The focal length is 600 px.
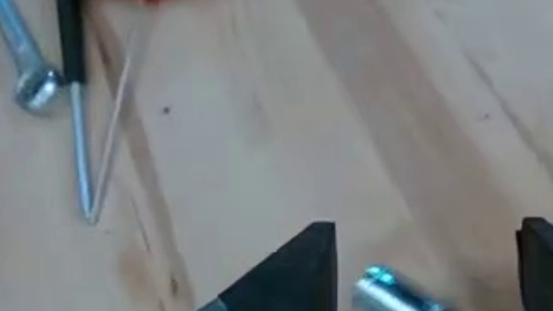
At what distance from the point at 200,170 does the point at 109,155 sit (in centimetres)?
4.4

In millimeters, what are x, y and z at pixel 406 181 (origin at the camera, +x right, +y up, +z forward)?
(44, -9, 196)

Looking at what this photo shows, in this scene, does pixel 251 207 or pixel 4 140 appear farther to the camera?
pixel 4 140

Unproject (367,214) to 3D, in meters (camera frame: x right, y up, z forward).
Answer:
(0.031, -0.020, 0.199)

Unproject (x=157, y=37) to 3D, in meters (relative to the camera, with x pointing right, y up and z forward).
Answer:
(-0.049, 0.050, 0.264)

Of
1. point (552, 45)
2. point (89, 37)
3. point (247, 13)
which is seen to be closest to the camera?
point (552, 45)

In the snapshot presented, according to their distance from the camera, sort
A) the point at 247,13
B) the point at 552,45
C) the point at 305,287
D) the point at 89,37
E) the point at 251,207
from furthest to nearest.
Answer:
the point at 89,37 → the point at 247,13 → the point at 251,207 → the point at 552,45 → the point at 305,287

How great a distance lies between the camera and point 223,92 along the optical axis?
9.45 inches

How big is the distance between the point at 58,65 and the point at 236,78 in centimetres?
9.3

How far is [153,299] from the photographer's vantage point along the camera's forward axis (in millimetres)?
226

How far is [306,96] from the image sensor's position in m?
0.223

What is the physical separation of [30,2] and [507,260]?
252mm

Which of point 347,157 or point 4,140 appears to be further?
point 4,140

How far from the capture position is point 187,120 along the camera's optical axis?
244 millimetres

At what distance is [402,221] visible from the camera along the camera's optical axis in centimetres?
19.2

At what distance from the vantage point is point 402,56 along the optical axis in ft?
0.689

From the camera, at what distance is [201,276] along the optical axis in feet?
0.721

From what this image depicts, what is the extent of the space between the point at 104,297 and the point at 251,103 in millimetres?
90

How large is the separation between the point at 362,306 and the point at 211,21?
135mm

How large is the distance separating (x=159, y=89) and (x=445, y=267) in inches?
5.45

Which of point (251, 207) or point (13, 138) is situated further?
point (13, 138)

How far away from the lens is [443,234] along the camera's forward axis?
0.185m

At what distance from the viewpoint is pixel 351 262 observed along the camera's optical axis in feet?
0.644
